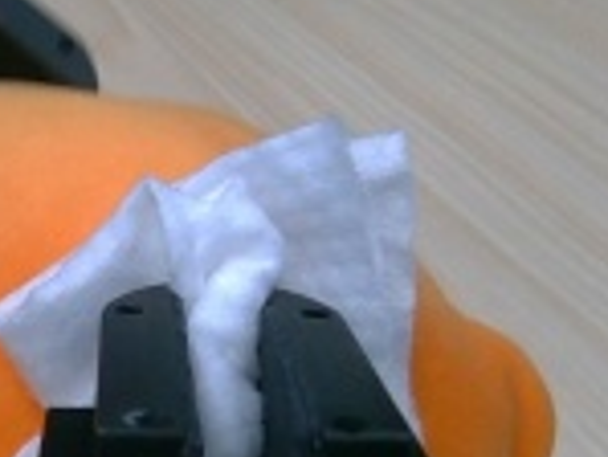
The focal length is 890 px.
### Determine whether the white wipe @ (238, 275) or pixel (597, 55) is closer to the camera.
white wipe @ (238, 275)

